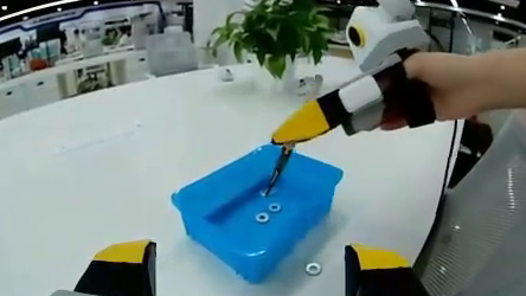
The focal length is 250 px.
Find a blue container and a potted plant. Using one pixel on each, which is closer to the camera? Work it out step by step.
Blue container: at (219, 206), depth ≈ 29.3 cm
Potted plant: at (280, 30), depth ≈ 67.1 cm
Comparison: 29.3 < 67.1
Closer to the camera: blue container
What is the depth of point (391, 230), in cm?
25.4
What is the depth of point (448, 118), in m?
0.197
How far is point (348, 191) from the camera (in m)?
0.336
